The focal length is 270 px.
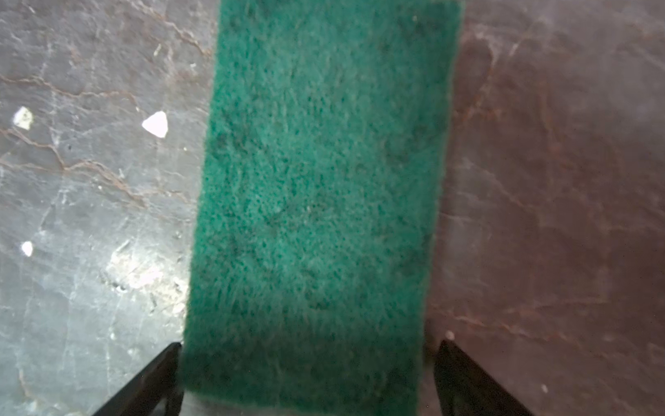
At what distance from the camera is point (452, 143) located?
0.101 metres

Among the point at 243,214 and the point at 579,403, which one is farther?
the point at 579,403

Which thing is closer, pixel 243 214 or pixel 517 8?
pixel 243 214

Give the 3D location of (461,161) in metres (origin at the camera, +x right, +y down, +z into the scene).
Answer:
(0.045, -0.015, 0.102)

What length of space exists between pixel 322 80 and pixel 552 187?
8.9 cm

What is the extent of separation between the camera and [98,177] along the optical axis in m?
0.091

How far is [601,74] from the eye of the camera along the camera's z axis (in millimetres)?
105

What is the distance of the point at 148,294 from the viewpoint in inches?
3.69

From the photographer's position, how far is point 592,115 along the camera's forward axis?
10.5 cm

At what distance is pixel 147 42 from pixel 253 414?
0.427ft

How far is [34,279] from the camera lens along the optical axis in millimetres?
90

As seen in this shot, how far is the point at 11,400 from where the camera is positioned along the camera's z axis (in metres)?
0.091

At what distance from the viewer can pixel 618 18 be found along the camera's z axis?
10.4 cm

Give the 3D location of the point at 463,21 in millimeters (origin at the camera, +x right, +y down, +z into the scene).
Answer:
(45, -61, 100)

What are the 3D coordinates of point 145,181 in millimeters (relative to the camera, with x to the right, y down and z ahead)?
(-67, -9, 92)

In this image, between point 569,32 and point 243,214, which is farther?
point 569,32

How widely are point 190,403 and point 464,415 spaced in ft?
0.299

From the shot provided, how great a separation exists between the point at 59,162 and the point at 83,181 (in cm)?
1.1

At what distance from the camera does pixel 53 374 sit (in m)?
0.092

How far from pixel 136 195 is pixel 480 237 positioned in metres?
0.124
